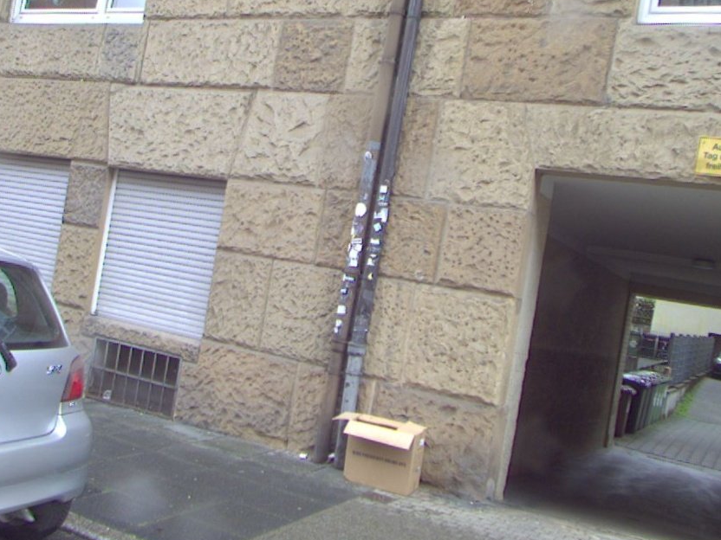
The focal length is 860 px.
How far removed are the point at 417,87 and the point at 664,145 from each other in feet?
6.09

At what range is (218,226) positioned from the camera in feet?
24.9

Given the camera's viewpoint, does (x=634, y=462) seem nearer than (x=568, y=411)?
No

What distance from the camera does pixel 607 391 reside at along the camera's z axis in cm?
1427

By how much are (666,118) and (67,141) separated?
5.51 m

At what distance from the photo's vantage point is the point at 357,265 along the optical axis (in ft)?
22.1

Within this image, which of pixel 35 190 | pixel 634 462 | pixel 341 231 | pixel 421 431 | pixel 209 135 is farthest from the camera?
pixel 634 462

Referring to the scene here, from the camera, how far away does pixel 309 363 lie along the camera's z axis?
6971mm

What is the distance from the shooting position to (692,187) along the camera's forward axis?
6.08m

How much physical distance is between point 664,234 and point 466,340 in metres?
3.57

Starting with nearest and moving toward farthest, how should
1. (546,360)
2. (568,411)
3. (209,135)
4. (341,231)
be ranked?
(341,231) → (209,135) → (546,360) → (568,411)

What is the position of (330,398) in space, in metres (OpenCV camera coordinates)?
(-0.25, 0.97, 6.71)

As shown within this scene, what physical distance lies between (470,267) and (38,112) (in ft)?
15.9

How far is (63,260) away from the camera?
8.19 m

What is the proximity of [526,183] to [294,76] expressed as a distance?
2.20m

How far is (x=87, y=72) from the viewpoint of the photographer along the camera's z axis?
823 cm

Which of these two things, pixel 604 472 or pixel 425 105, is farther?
pixel 604 472

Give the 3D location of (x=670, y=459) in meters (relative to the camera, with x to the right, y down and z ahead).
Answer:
(5.21, 3.10, 15.11)

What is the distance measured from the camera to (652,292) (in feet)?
48.9

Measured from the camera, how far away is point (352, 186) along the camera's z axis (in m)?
6.95

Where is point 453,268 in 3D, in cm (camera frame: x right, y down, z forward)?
(69, -1, 652)

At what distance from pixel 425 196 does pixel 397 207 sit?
234 mm

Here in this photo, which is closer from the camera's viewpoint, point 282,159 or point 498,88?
point 498,88
